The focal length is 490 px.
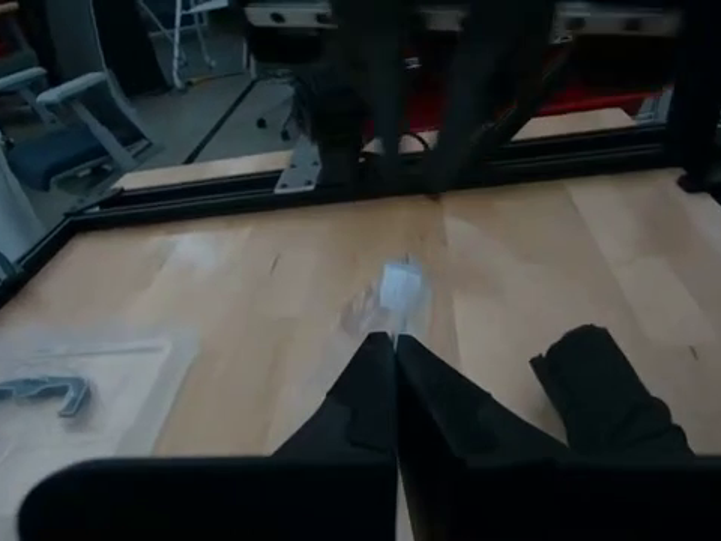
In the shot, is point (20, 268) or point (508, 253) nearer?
point (508, 253)

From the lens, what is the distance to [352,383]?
0.079 meters

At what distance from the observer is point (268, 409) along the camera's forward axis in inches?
13.50

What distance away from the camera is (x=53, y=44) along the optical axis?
6.400ft

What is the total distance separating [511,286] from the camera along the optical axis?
0.406 m

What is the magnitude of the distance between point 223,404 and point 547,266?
0.287 meters

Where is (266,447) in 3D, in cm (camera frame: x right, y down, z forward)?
(-6.2, 11.6, 31.8)

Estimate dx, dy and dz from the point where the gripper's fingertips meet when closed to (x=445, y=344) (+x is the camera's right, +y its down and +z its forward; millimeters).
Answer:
(55, 36, 255)

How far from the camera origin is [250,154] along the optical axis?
288.8cm

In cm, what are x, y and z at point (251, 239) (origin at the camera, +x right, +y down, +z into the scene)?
(-12.2, -3.4, 54.3)

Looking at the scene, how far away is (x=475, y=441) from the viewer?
2.44 inches

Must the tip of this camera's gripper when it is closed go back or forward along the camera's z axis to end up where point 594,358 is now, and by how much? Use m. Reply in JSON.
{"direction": "forward", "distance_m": 0.172}

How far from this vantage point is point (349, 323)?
1.319 ft

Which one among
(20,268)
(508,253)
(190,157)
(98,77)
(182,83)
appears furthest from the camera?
(182,83)

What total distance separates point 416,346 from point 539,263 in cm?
35.5

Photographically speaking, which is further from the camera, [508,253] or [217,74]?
[217,74]

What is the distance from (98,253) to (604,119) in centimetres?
65.3

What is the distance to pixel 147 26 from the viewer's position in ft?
14.872

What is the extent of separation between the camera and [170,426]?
1.129ft

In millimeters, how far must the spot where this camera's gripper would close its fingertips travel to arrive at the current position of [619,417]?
195

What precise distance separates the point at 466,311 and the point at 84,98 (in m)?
1.847

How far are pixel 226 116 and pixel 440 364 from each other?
12.259 ft

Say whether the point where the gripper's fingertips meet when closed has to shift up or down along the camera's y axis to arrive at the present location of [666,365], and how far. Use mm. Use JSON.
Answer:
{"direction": "down", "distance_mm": 42}

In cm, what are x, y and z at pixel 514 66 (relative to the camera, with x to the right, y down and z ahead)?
(5.7, -7.5, 18.0)

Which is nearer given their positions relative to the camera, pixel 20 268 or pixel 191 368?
pixel 191 368

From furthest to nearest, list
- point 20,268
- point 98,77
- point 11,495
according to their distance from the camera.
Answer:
point 98,77, point 20,268, point 11,495

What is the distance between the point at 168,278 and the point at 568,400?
1.307 feet
